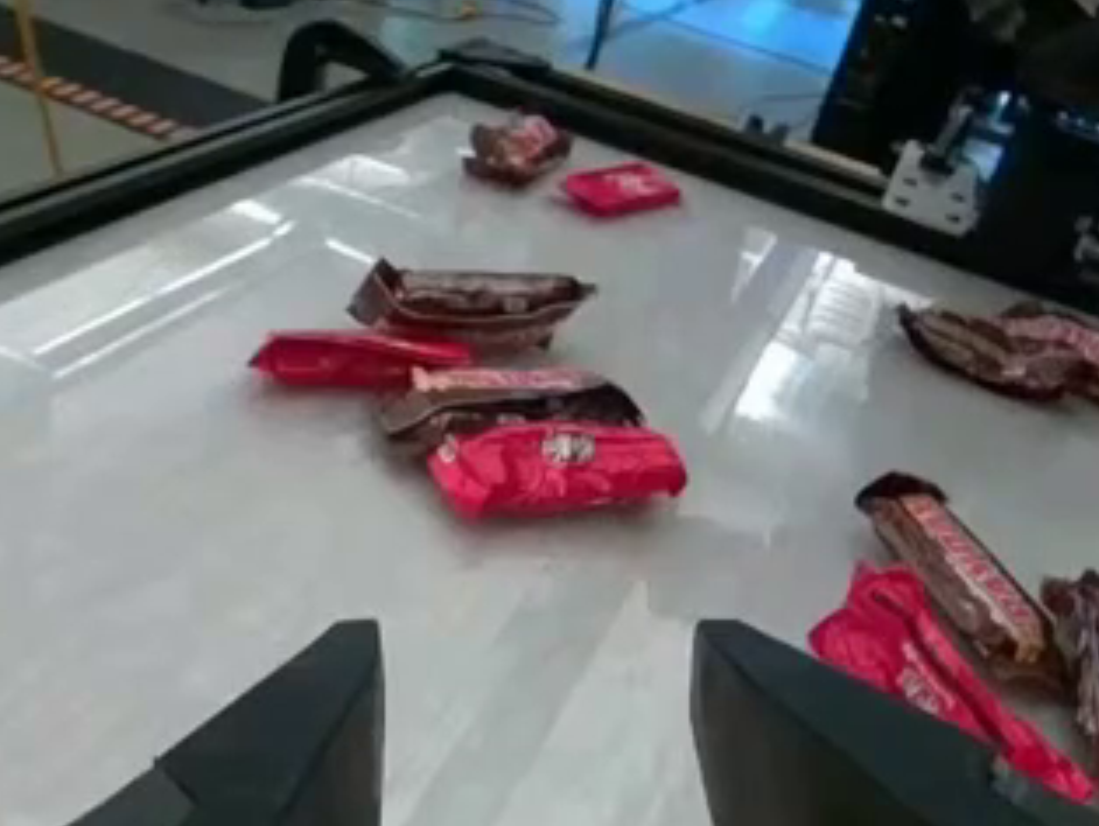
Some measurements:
How far should the jaws open to grab the red candy bar at [547, 467]? Answer in metres.
About 0.029 metres across.
Estimate the camera's range to the red candy bar at [547, 467]. Answer in metres.
It's about 0.350 metres away.
